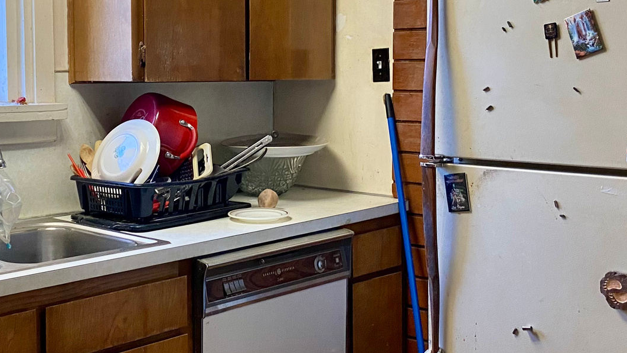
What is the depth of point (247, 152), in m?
2.561
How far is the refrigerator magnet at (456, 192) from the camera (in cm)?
191.3
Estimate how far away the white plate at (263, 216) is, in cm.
237.5
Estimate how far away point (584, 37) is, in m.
1.716
